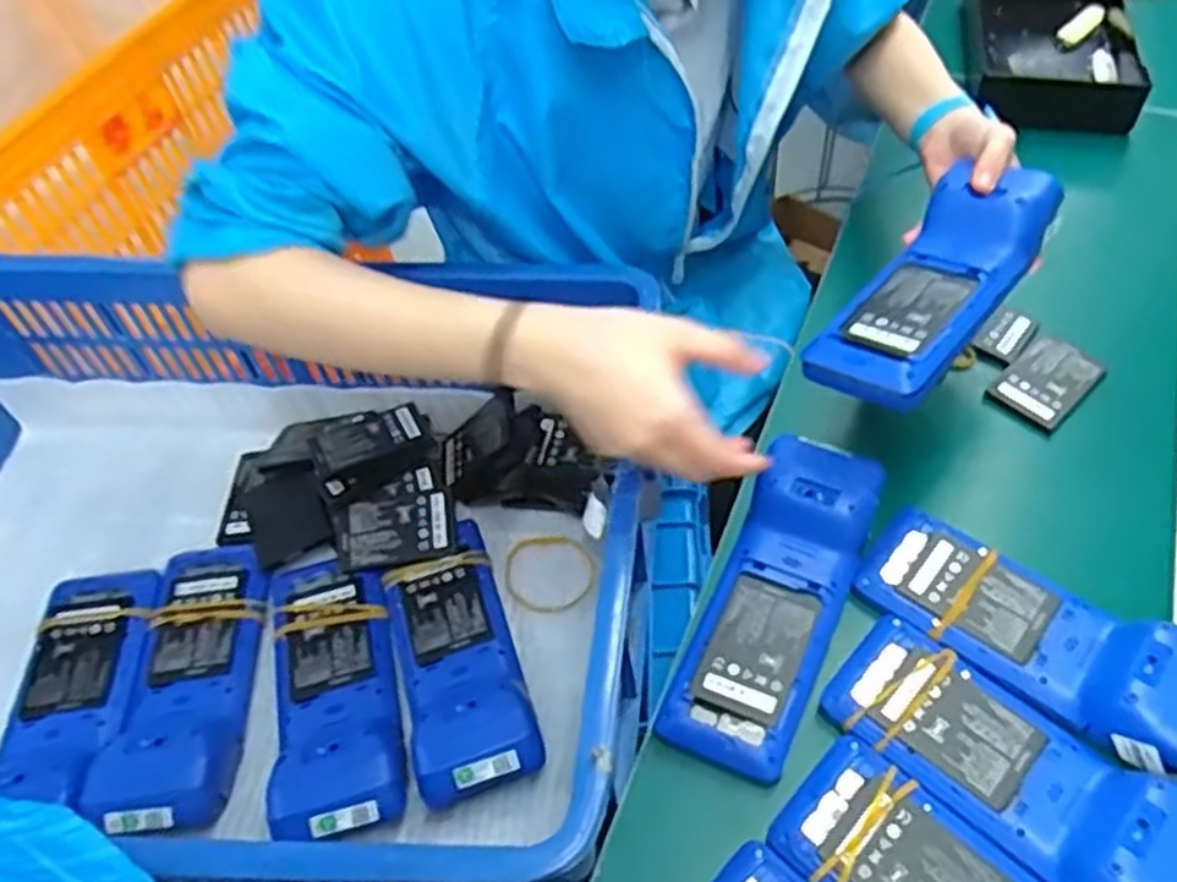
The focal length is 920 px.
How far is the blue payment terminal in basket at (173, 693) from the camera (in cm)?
65.2
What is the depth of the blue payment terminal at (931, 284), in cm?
60.7
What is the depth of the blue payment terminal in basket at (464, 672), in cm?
66.4
